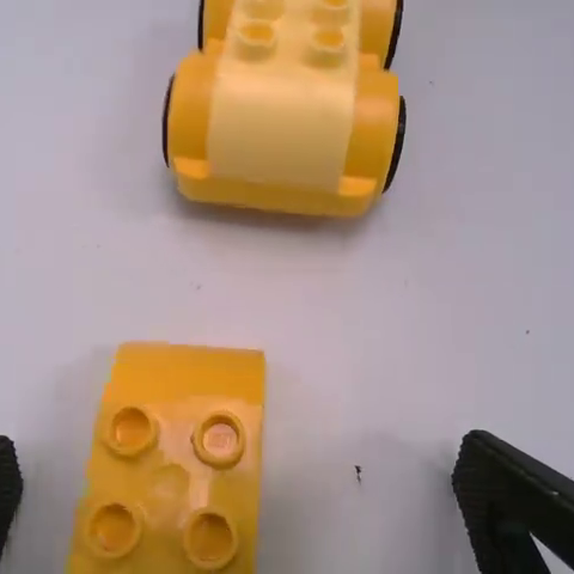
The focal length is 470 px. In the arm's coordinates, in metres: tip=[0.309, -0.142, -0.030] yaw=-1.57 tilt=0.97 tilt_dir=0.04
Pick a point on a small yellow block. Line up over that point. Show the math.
Small yellow block: at (173, 460)
Where the gripper would land: (238, 460)
Error right in the picture: about -0.011 m
Error up in the picture: about -0.002 m
Picture right, in the arm's axes = (cos(yaw), sin(yaw)) = (cos(-1.57), sin(-1.57)) = (0.001, -1.000)
Picture up, in the arm's axes = (-sin(yaw), cos(yaw)) = (1.000, 0.001)
Move = error right * picture right + error up * picture up = -0.011 * (0.001, -1.000) + (-0.002) * (1.000, 0.001) = (-0.002, 0.011) m
Target = tip + move = (0.309, -0.142) + (-0.002, 0.011) = (0.307, -0.131) m
Length of the move = sqrt((-0.002)^2 + 0.011^2) = 0.011 m
Already lined up (within 0.02 m)? 0.011 < 0.02, so yes
